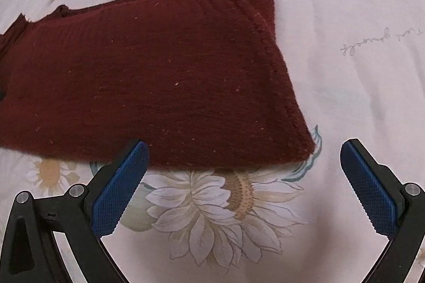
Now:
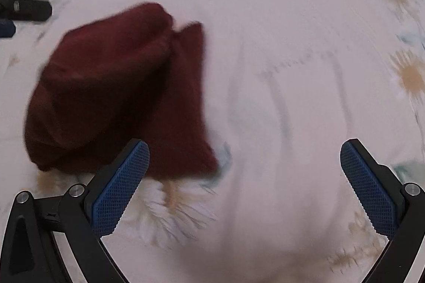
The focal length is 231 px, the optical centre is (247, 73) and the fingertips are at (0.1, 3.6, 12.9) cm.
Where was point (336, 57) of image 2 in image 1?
[410, 39]
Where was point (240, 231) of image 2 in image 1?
[334, 235]
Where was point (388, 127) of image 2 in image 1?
out of view
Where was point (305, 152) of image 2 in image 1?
[399, 137]
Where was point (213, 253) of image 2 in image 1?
[297, 266]
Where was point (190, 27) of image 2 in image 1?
out of view
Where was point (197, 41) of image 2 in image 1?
[269, 1]
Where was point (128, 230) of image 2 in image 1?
[171, 241]
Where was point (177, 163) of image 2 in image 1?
[252, 150]
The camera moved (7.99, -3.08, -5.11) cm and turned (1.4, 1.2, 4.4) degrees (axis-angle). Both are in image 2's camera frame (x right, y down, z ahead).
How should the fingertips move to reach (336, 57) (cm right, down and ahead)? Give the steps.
In image 1: (410, 39)
Lens distortion: too large to triangulate
Depth by eye ≈ 29.4 cm
Right of the camera ≈ 12.0 cm
Down from the camera ≈ -2.2 cm
From the fingertips = (right, down, depth) - fingertips = (12.0, -2.2, 29.4) - (0.1, 3.6, 12.9) = (11.9, -5.8, 16.5) cm
Is that point where the fingertips would close? no
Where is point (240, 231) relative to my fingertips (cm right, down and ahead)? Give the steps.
In image 1: (334, 235)
Lens distortion: too large to triangulate
Depth by eye ≈ 18.8 cm
Right of the camera ≈ -0.6 cm
Down from the camera ≈ 15.4 cm
From the fingertips = (right, down, depth) - fingertips = (-0.6, 15.4, 18.8) - (0.1, 3.6, 12.9) = (-0.7, 11.8, 5.9) cm
Is that point where the fingertips would close? no
